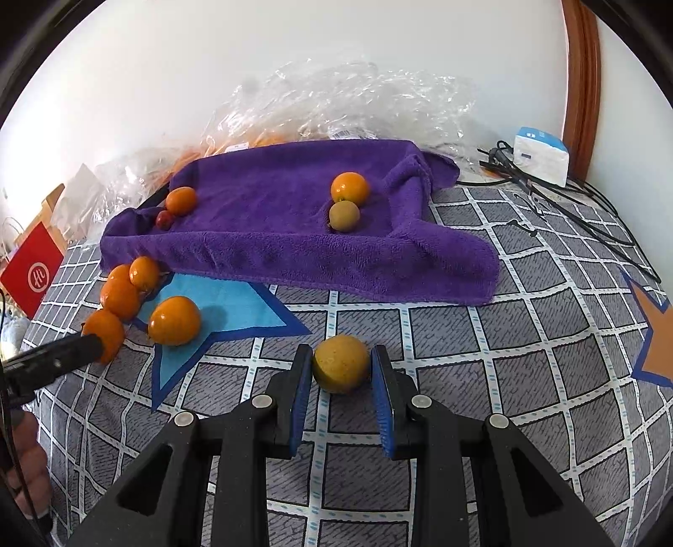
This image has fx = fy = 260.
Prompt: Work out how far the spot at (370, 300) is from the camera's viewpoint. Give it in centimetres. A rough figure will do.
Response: 16 centimetres, roughly.

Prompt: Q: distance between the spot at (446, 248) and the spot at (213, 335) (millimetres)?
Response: About 151 millimetres apart.

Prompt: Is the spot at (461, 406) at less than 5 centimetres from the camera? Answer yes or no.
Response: no

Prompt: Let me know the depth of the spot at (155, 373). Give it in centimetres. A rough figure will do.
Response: Close to 13 centimetres.

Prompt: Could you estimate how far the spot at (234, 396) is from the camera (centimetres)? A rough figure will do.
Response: Roughly 12 centimetres.

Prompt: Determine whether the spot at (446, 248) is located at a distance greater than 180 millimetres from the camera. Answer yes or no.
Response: no

